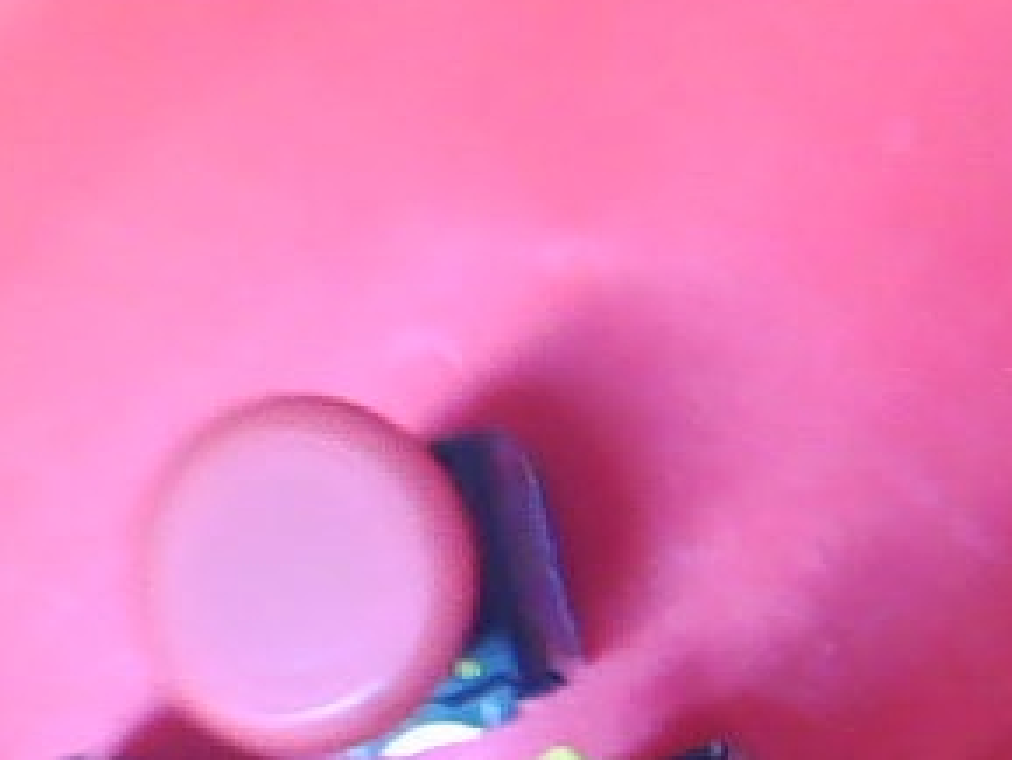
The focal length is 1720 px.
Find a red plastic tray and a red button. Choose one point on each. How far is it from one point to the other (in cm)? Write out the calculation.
Red plastic tray: at (961, 215), depth ≈ 23.6 cm
Red button: at (309, 558), depth ≈ 17.8 cm
Difference in the image plane ≈ 9.8 cm
Depth difference = 23.6 − 17.8 = 5.8 cm
Total distance = √(difference in the image plane² + depth difference²) = √(9.8² + 5.8²) = 11.4 cm
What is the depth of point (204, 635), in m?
0.181
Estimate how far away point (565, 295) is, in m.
0.250
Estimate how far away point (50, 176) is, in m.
0.273
